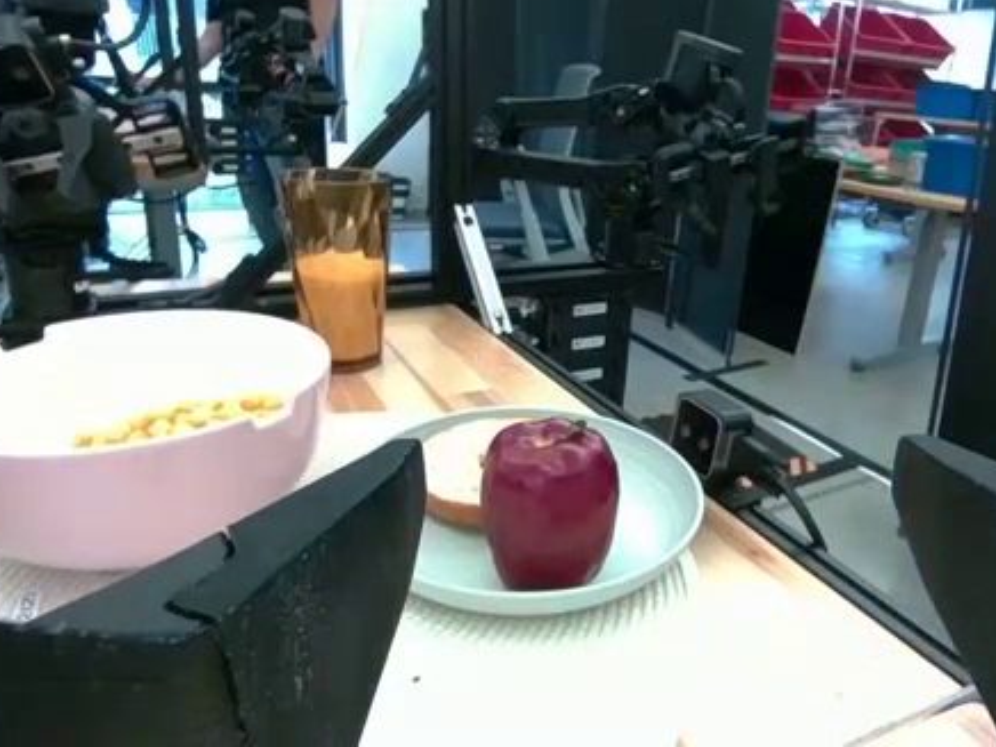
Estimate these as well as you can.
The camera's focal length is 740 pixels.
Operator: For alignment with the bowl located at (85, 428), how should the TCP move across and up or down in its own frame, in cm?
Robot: 30.0 cm to the left, 13.2 cm down.
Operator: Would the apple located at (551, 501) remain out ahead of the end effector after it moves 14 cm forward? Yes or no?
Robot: Yes.
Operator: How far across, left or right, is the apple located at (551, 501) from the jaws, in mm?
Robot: 29 mm to the left.
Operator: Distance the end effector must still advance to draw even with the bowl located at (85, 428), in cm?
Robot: About 27.8 cm.
